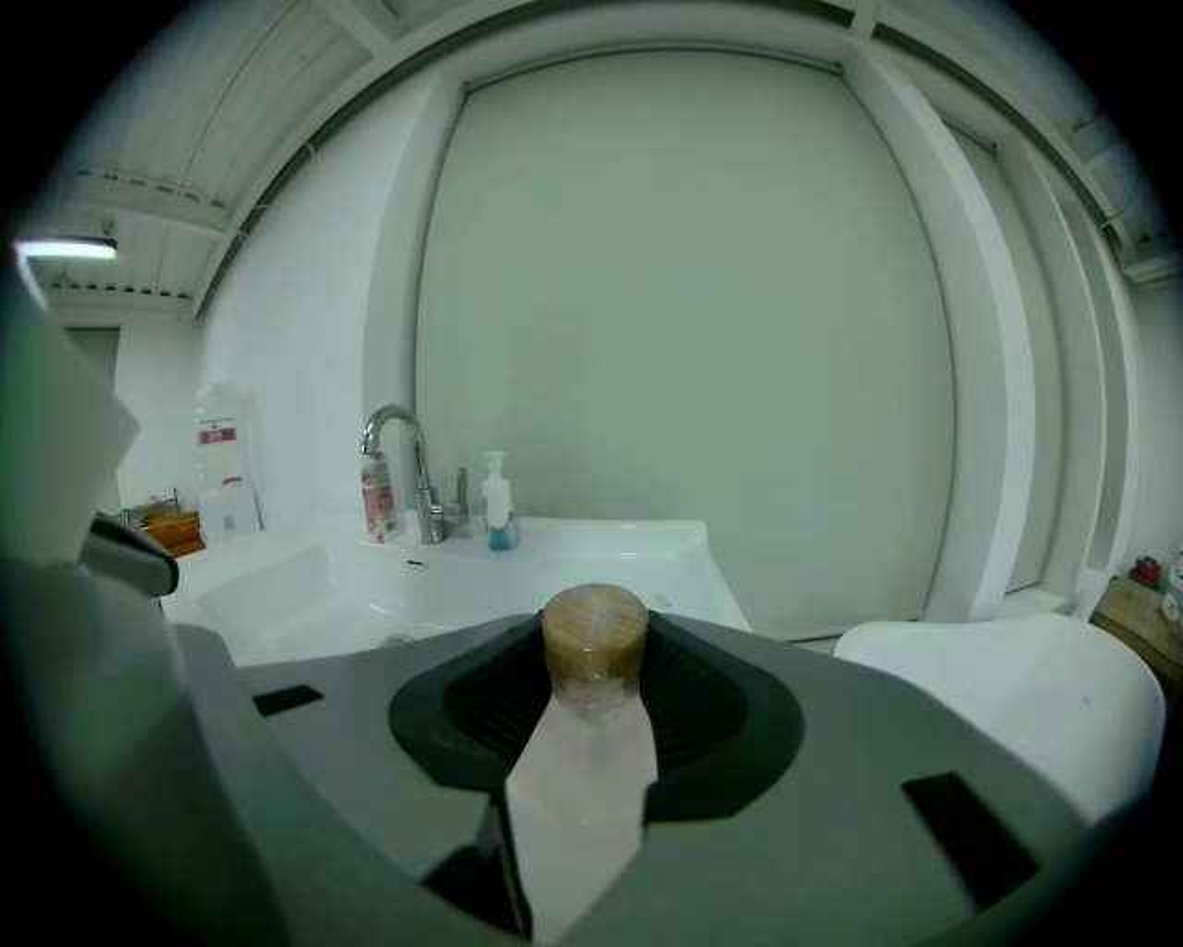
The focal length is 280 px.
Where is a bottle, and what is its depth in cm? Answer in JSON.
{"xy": [500, 504], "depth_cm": 44.9}
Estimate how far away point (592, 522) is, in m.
0.507
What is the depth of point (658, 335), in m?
0.585
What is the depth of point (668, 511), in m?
0.632
